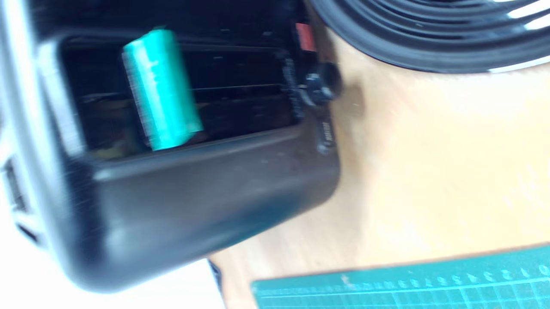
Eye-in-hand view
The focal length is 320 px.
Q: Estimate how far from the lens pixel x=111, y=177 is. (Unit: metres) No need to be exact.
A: 0.15 m.
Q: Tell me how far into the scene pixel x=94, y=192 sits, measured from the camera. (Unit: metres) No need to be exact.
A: 0.14 m.
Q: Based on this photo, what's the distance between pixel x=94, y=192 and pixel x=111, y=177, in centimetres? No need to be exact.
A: 1 cm.
